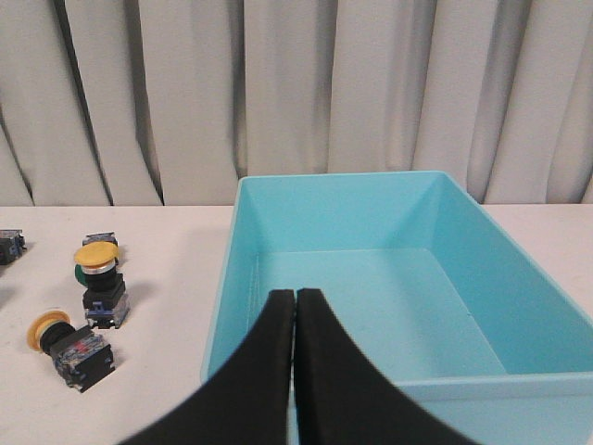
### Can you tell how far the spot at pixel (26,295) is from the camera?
About 50cm.

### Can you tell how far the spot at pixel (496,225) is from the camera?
About 40cm.

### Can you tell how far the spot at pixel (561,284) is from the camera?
About 51cm.

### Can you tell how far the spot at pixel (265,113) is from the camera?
About 61cm.

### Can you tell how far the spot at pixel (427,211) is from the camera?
About 54cm.

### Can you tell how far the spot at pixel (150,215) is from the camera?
About 67cm.

